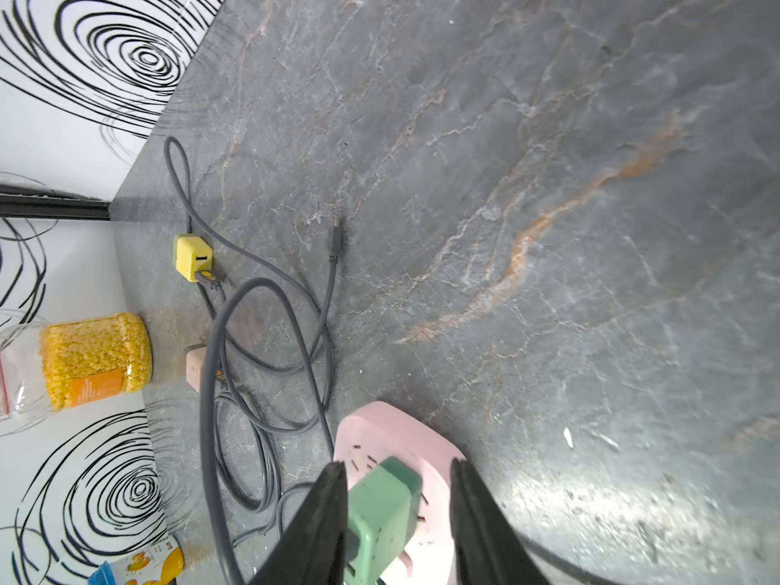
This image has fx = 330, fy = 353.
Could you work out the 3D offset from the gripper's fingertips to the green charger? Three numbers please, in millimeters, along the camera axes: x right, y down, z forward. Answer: [-7, 49, 76]
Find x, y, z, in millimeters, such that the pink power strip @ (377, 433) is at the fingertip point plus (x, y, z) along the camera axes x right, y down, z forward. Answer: [-14, 32, 109]
